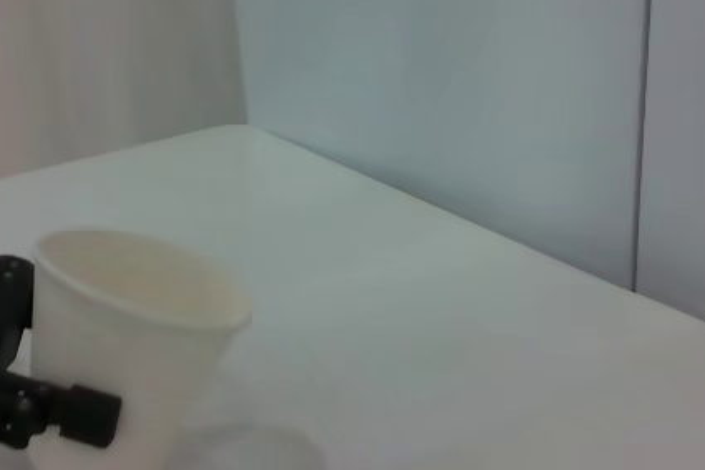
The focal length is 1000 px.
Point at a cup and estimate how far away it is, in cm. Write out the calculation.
Pixel: (136, 316)
Endpoints: (32, 359), (214, 369)
Apparent span = √((214 − 32)² + (369 − 359)²) = 182 px
True span ≈ 6.3 cm
Depth = focal length × true span / apparent span = 1000 × 6.3 / 182 = 34.6 cm
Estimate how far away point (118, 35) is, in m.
1.25
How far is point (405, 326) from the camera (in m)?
0.51
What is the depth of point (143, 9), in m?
1.17
